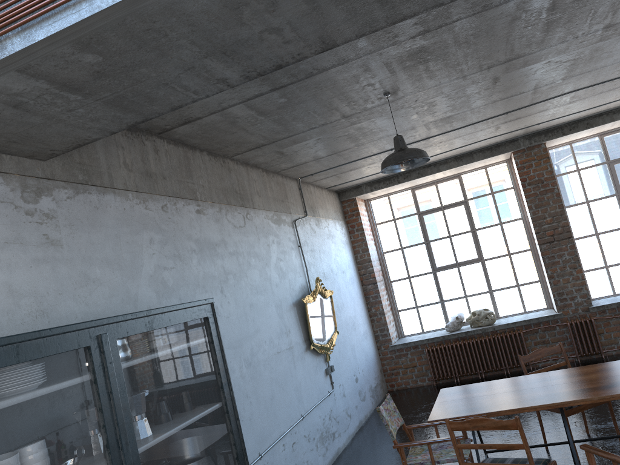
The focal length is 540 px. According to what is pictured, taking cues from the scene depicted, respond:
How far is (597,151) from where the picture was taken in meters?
9.66

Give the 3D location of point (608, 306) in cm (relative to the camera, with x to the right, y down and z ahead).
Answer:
(488, 120, 878)

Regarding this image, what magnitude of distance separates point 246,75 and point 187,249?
2.32 meters

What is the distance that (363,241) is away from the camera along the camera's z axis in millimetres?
10276

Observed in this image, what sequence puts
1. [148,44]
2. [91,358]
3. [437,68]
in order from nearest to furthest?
[148,44], [91,358], [437,68]

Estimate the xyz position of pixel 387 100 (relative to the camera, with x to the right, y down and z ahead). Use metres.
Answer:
(0.80, -1.37, 5.54)

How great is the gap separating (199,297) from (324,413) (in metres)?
2.93

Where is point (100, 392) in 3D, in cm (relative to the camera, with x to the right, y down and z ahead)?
(-107, 81, 274)

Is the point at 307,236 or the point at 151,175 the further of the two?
the point at 307,236

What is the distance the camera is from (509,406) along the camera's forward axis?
436cm

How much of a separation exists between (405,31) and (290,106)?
4.60 ft

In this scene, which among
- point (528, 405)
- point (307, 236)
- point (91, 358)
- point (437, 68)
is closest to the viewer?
point (91, 358)

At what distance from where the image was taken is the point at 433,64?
485cm

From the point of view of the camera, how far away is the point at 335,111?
551 centimetres

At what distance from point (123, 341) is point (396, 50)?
3.03m

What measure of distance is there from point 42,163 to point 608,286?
30.8 feet

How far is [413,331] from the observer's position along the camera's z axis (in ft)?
35.1

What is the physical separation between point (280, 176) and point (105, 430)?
210 inches

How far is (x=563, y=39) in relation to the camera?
16.4 feet

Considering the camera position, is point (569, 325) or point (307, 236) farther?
point (569, 325)

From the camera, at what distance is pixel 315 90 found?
4.79 metres

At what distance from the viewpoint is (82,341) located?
8.90ft

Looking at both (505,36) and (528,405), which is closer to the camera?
(528,405)
